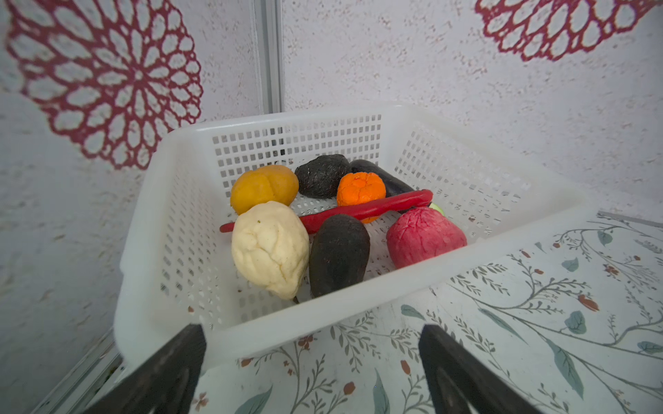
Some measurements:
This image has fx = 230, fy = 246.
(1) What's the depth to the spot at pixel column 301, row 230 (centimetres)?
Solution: About 20.8 centimetres.
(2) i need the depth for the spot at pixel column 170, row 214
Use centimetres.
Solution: That's 17.9 centimetres.
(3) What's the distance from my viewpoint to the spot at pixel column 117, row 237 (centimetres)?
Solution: I'd estimate 24.0 centimetres.
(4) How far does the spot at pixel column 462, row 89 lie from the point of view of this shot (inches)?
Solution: About 14.2 inches.
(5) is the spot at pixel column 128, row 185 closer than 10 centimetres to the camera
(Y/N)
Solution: N
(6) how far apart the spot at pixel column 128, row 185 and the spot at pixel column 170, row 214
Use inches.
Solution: They're about 4.1 inches apart.
